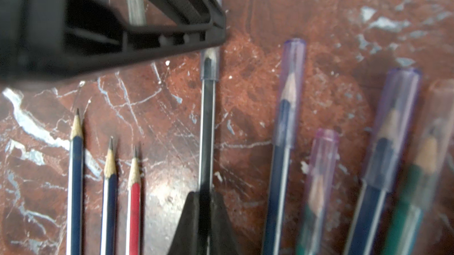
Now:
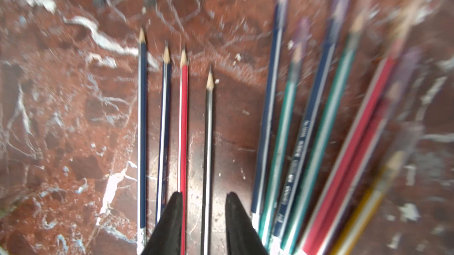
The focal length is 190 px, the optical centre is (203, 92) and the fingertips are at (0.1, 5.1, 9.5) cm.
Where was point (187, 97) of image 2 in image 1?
[140, 232]
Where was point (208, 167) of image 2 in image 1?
out of view
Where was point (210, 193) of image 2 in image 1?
out of view
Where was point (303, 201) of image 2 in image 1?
out of view
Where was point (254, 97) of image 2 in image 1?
[244, 250]
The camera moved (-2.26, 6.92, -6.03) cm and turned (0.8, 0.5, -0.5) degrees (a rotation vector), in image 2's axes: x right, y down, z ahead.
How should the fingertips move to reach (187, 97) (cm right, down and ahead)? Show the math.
Same point in image 1: (140, 232)
Lens distortion: small
Corrected for the turn = (140, 232) rotated by (-0.8, -0.5, 0.5) degrees = (136, 236)
Shift in y = 236 - 97 = 139 px
Pixels from centre = 236 - 92 = 144 px
Depth = (focal length · move down - pixels from centre · move ahead) / shift = (190 · 6.92 - 144 · (-6.03)) / 139 = (1314.8 - (-868.32)) / 139 = 2183.12 / 139 = 15.7 cm
Right of the camera = (x - centre x) · depth / focal length = (187 - 203) · 15.7 / 190 = -1.3 cm
Down from the camera = (y - centre y) · depth / focal length = (97 - 92) · 15.7 / 190 = 0.4 cm
From the fingertips = (right, down, depth) - fingertips = (-1.3, 0.4, 15.7) - (0.1, 5.1, 9.5) = (-1.4, -4.7, 6.2) cm
Would closing now pinch that exact spot? no
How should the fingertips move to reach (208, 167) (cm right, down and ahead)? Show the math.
Same point in image 1: out of view, so can't triangulate
Depth ≈ 15.1 cm
Right of the camera ≈ 0.5 cm
Down from the camera ≈ 5.6 cm
From the fingertips = (right, down, depth) - fingertips = (0.5, 5.6, 15.1) - (0.1, 5.1, 9.5) = (0.4, 0.5, 5.6) cm
Would closing now pinch that exact spot? no
